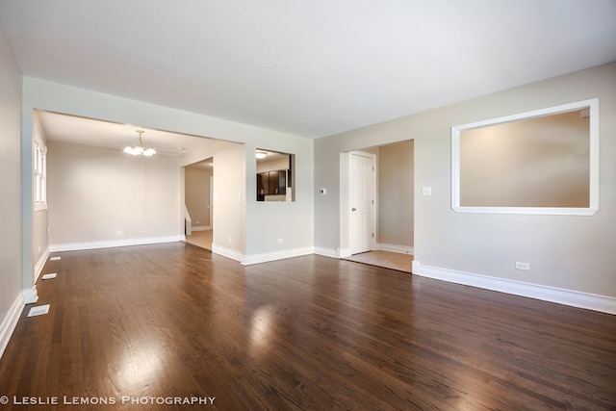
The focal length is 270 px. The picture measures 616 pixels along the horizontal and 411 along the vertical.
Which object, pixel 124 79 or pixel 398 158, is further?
pixel 398 158

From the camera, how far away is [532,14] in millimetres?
2006

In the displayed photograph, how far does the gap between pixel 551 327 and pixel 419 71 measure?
9.00ft

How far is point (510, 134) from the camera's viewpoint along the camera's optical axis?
4.47 meters

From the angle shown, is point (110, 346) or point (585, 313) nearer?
point (110, 346)

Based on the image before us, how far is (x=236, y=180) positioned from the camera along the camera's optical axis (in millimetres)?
5426

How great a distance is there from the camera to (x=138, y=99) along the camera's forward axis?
3580 millimetres

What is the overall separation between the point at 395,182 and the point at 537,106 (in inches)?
126

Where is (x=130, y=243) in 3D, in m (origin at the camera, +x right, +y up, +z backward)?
(-4.73, -1.00, -7.16)

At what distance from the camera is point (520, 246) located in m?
3.25

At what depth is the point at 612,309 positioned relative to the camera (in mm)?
2691

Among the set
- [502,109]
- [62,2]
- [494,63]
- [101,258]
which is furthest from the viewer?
[101,258]

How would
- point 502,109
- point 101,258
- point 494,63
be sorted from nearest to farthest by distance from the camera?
point 494,63
point 502,109
point 101,258

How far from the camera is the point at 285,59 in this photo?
2590mm

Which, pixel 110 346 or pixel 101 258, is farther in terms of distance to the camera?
pixel 101 258

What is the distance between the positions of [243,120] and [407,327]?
12.7ft

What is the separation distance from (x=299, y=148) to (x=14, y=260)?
4453 millimetres

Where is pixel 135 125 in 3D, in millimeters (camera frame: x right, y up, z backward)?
(-2355, 1089, -3662)

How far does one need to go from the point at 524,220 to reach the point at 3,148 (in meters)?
5.21

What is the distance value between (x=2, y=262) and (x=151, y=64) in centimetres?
212

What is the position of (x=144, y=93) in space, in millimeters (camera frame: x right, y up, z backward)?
(-2058, 1408, -3389)

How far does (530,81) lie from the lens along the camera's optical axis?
10.2ft

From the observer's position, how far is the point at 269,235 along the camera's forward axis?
17.2ft
